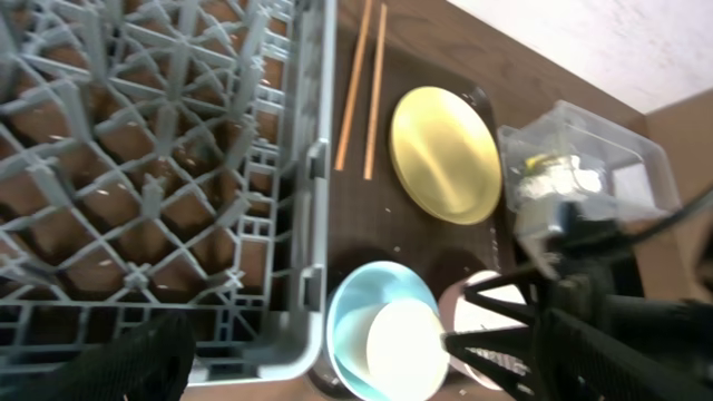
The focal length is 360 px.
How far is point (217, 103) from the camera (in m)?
0.333
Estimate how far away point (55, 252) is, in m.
0.249
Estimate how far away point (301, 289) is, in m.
0.256
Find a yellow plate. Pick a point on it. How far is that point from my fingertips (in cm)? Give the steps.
Where the fingertips would meet: at (355, 329), depth ≈ 9.5 cm
Yellow plate: at (443, 150), depth ≈ 48.0 cm
Forward = object depth - fingertip depth = 48.0 - 9.5 = 38.5 cm
Right of the fingertips ≈ 11.3 cm
Down from the fingertips ≈ -10.0 cm
Straight-line distance = √(forward² + right² + down²) = √(38.5² + 11.3² + (-10.0)²) = 41.4 cm
